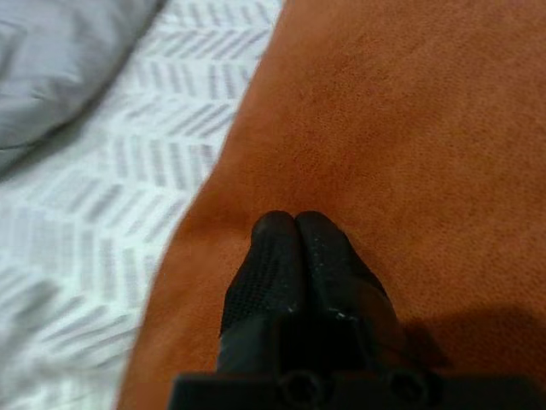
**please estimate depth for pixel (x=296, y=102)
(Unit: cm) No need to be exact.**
12 cm from the camera.

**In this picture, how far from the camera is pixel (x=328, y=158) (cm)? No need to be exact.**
Its depth is about 11 cm.

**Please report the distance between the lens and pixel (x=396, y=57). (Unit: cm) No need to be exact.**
About 11 cm from the camera.

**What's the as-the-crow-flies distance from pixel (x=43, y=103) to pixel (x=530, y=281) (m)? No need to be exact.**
It's about 0.27 m.

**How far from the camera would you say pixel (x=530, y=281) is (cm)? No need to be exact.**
It's about 7 cm away.

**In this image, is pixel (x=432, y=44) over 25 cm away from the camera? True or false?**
false

